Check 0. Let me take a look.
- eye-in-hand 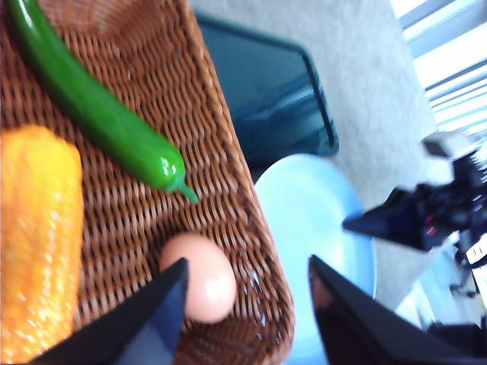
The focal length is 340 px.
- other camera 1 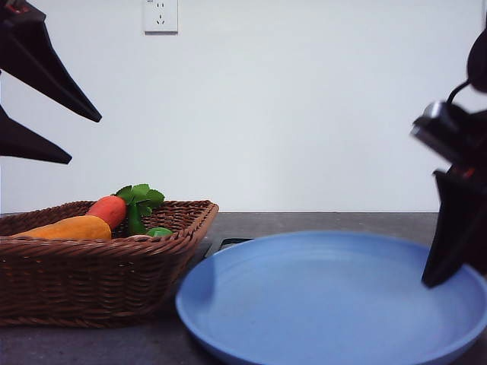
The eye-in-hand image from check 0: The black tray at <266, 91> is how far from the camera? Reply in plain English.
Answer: The black tray at <266, 91> is at a depth of 0.397 meters.
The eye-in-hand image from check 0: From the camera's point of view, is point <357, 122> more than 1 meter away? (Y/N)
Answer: N
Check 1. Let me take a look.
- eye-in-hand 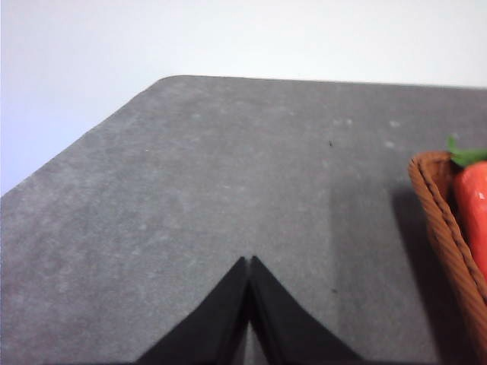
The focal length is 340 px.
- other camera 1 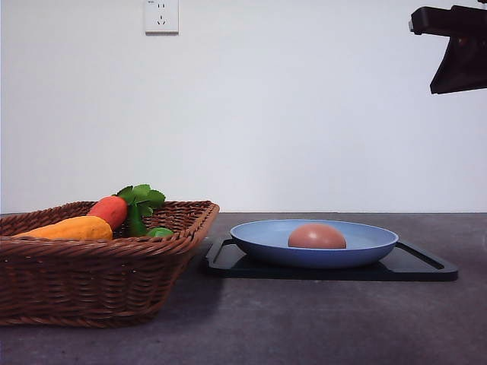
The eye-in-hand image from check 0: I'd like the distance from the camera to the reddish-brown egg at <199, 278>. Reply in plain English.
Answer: The reddish-brown egg at <199, 278> is at a depth of 0.211 meters.
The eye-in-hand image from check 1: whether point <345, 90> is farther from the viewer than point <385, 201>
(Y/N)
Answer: Y
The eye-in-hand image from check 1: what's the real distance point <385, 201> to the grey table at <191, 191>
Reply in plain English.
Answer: The actual distance between point <385, 201> and the grey table at <191, 191> is close to 0.208 meters.
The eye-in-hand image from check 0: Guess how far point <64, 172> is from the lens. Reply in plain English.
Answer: Measured from the camera, point <64, 172> is 0.162 meters away.
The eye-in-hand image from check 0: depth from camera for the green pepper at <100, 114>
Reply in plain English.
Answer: The camera depth at the green pepper at <100, 114> is 0.210 meters.
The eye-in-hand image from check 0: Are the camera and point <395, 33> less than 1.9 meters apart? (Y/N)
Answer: Y
